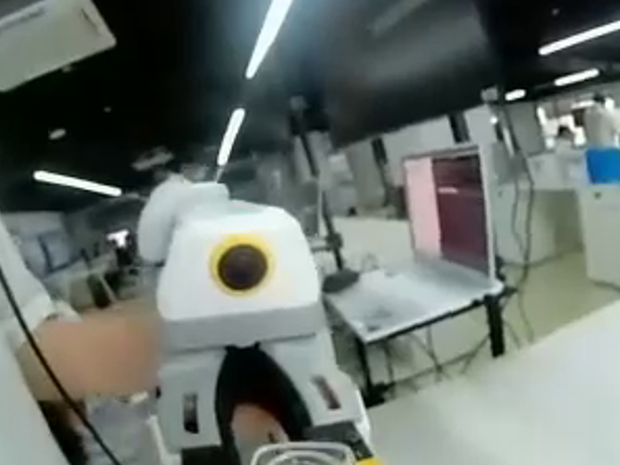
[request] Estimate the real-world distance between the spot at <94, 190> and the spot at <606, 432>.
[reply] 5303 mm
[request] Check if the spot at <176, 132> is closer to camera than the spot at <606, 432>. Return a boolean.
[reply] false
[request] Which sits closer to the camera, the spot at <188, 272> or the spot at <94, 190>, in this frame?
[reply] the spot at <188, 272>
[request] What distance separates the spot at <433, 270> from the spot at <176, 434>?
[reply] 790 mm
